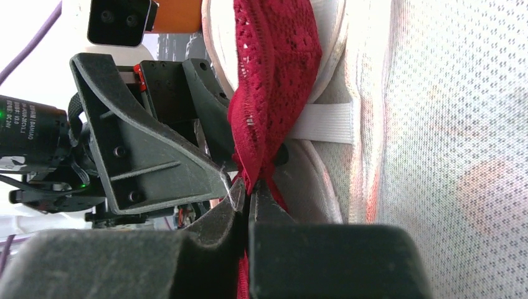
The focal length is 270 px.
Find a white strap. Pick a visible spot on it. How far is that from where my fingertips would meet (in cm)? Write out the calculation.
Where the fingertips would meet: pixel (250, 184), depth ≈ 14.9 cm
White strap: pixel (323, 124), depth ≈ 16.8 cm
Forward = object depth - fingertip depth = 16.8 - 14.9 = 1.9 cm
Right of the fingertips ≈ 4.5 cm
Down from the fingertips ≈ -3.5 cm
Straight-line distance = sqrt(forward^2 + right^2 + down^2) = sqrt(1.9^2 + 4.5^2 + (-3.5)^2) = 6.0 cm
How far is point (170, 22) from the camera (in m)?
0.339
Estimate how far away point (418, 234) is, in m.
0.128
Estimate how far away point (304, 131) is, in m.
0.181
